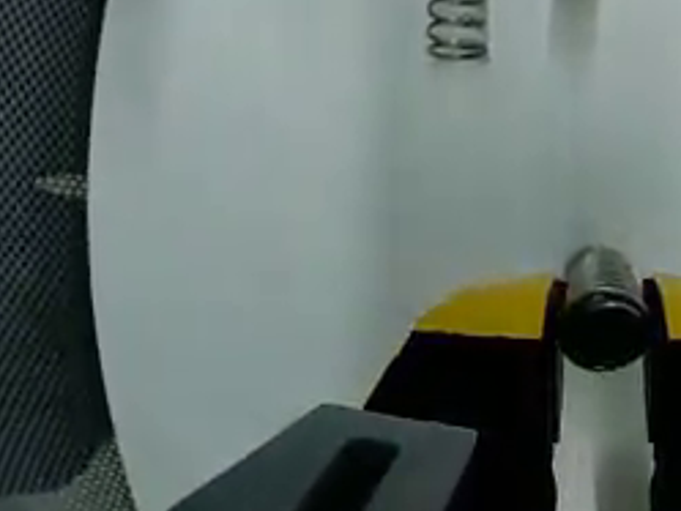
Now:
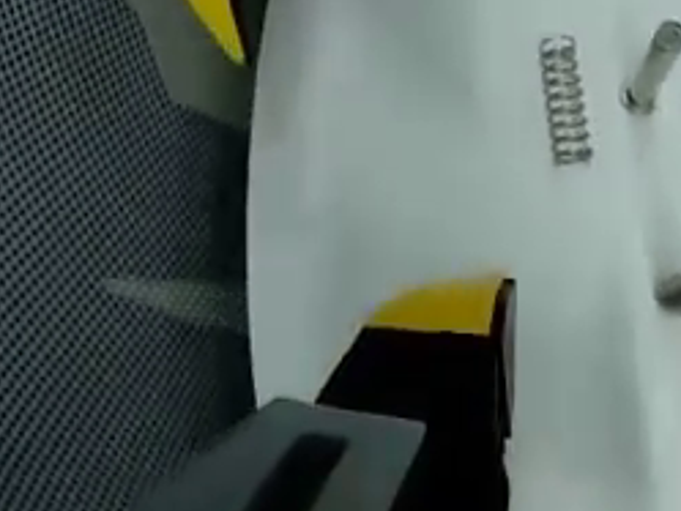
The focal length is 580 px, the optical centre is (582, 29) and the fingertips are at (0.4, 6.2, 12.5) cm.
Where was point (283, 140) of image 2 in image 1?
[140, 6]
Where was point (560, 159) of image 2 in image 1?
[435, 51]
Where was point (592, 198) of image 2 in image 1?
[476, 115]
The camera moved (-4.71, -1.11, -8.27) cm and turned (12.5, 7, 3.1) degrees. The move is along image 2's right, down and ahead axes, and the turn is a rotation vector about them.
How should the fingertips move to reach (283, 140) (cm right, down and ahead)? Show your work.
Match in image 1: (140, 6)
Lens distortion: too large to triangulate
Estimated depth ≈ 22.1 cm
Right of the camera ≈ -12.8 cm
Down from the camera ≈ 4.8 cm
From the fingertips = (right, down, depth) - fingertips = (-12.8, 4.8, 22.1) - (0.4, 6.2, 12.5) = (-13.2, -1.4, 9.6) cm
Is that point where the fingertips would close? no
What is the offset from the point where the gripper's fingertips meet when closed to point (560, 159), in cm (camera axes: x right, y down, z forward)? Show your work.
Match in image 1: (435, 51)
Lens distortion: small
With the camera's turn undone = (435, 51) rotated by (-12.5, -7, -3.1) degrees = (355, 195)
Shift in x = 355 - 560 = -205 px
Pixels from centre = 355 - 582 = -227 px
Depth = (focal length · move right - pixels from centre · move ahead) / shift = (580 · (-4.71) - (-227) · (-8.27)) / (-205) = (-2731.8 - 1877.29) / (-205) = -4609.09 / (-205) = 22.5 cm
Right of the camera = (x - centre x) · depth / focal length = (560 - 582) · 22.5 / 580 = -0.9 cm
Down from the camera = (y - centre y) · depth / focal length = (159 - 29) · 22.5 / 580 = 5.0 cm
From the fingertips = (right, down, depth) - fingertips = (-0.9, 5.0, 22.5) - (0.4, 6.2, 12.5) = (-1.3, -1.2, 10.0) cm
Is that point where the fingertips would close? no
